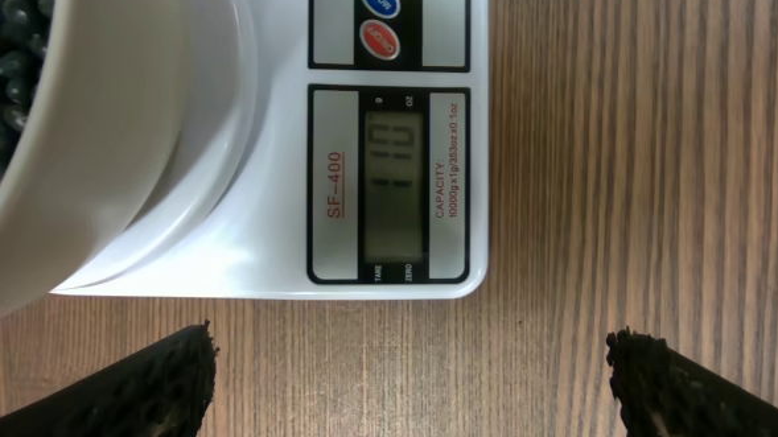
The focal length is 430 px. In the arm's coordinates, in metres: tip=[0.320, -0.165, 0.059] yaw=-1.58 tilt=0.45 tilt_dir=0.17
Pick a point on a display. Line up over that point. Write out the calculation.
Display: at (394, 193)
Spot straight below the gripper: (434, 296)
Offset right in the image ≈ -0.014 m
Offset up in the image ≈ 0.036 m
Image right, in the arm's axes = (cos(yaw), sin(yaw)) = (cos(-1.58), sin(-1.58)) = (-0.009, -1.000)
Image up, in the arm's axes = (-sin(yaw), cos(yaw)) = (1.000, -0.009)
Move = offset right × image right + offset up × image up = -0.014 × (-0.009, -1.000) + 0.036 × (1.000, -0.009) = (0.036, 0.014) m
Target = tip + move = (0.320, -0.165) + (0.036, 0.014) = (0.356, -0.151) m
Distance to move = √(0.036² + 0.014²) = 0.039 m
Lined up already (within 0.02 m)? 0.039 ≥ 0.02, so no
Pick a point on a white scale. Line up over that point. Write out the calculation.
White scale: at (318, 201)
Spot straight below the gripper: (434, 296)
Offset right in the image ≈ -0.039 m
Offset up in the image ≈ 0.033 m
Image right, in the arm's axes = (cos(yaw), sin(yaw)) = (cos(-1.58), sin(-1.58)) = (-0.009, -1.000)
Image up, in the arm's axes = (-sin(yaw), cos(yaw)) = (1.000, -0.009)
Move = offset right × image right + offset up × image up = -0.039 × (-0.009, -1.000) + 0.033 × (1.000, -0.009) = (0.033, 0.039) m
Target = tip + move = (0.320, -0.165) + (0.033, 0.039) = (0.353, -0.126) m
Distance to move = √(0.033² + 0.039²) = 0.051 m
Lined up already (within 0.02 m)? 0.051 ≥ 0.02, so no
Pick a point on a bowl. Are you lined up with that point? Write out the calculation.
Bowl: at (95, 147)
Spot straight below the gripper: (434, 296)
Offset right in the image ≈ -0.059 m
Offset up in the image ≈ 0.043 m
Image right, in the arm's axes = (cos(yaw), sin(yaw)) = (cos(-1.58), sin(-1.58)) = (-0.009, -1.000)
Image up, in the arm's axes = (-sin(yaw), cos(yaw)) = (1.000, -0.009)
Move = offset right × image right + offset up × image up = -0.059 × (-0.009, -1.000) + 0.043 × (1.000, -0.009) = (0.044, 0.059) m
Target = tip + move = (0.320, -0.165) + (0.044, 0.059) = (0.364, -0.106) m
Distance to move = √(0.044² + 0.059²) = 0.074 m
Lined up (within 0.02 m)? 0.074 ≥ 0.02, so no
